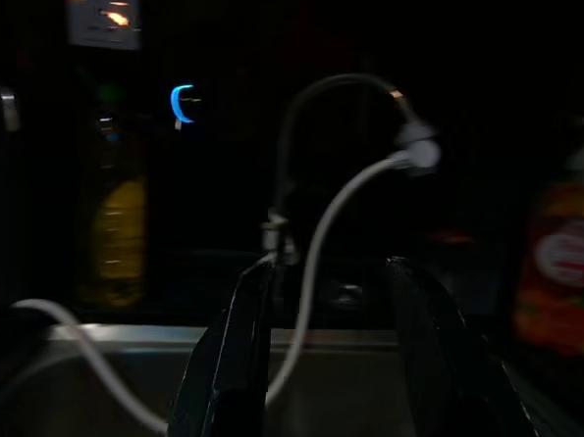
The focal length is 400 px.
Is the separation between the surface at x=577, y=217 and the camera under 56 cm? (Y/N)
Y
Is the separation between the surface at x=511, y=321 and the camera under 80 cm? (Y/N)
Y
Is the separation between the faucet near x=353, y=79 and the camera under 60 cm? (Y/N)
Y
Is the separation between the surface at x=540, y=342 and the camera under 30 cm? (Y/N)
N
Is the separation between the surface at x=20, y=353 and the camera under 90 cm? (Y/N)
Y
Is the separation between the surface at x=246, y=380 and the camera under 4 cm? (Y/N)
N
